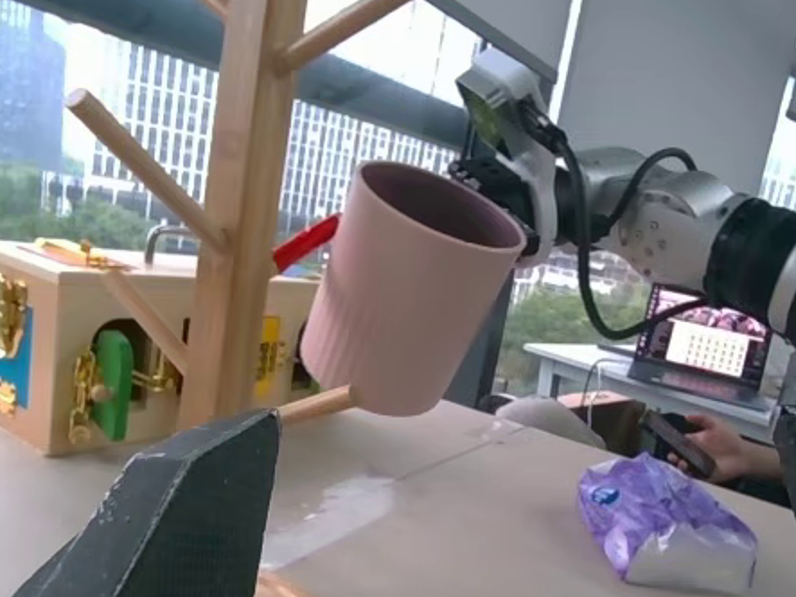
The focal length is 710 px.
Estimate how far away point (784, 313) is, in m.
0.390
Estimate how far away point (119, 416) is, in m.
0.459
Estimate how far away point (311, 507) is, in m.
0.473
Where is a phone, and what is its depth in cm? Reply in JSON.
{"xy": [701, 463], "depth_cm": 78.7}
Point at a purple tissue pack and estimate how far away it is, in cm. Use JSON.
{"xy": [662, 529], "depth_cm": 45.6}
